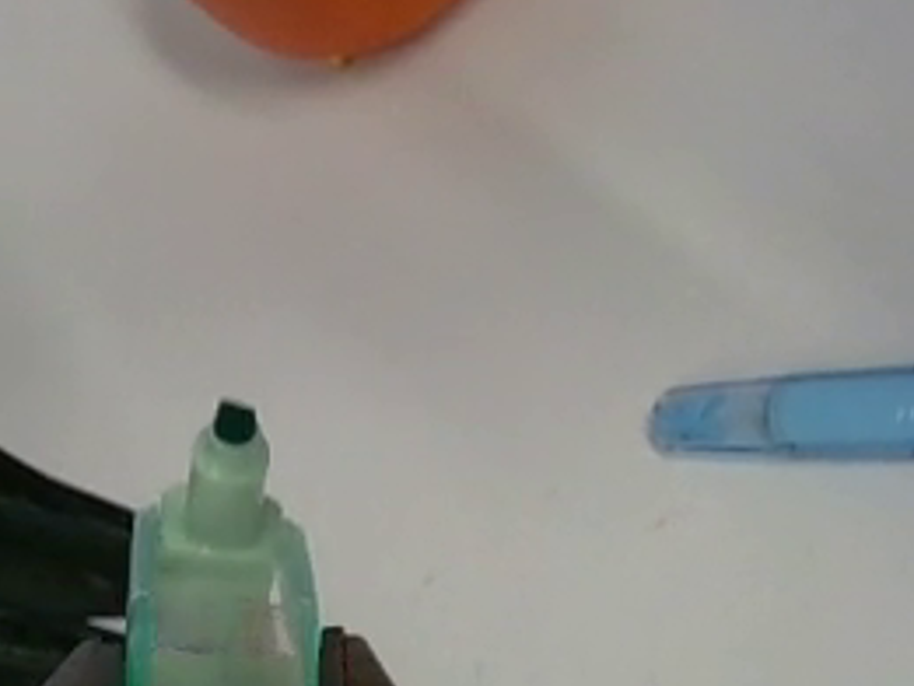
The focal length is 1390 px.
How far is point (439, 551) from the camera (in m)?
0.474
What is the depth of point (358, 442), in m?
0.498
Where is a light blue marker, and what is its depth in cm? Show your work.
Pixel: (866, 411)
Opposite edges: (861, 372), (861, 460)
Apparent size = 460 − 372 = 88 px
Actual size ≈ 2.5 cm
Distance = focal length × actual size / apparent size = 1390 × 2.5 / 88 = 39.5 cm
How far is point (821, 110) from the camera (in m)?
0.435
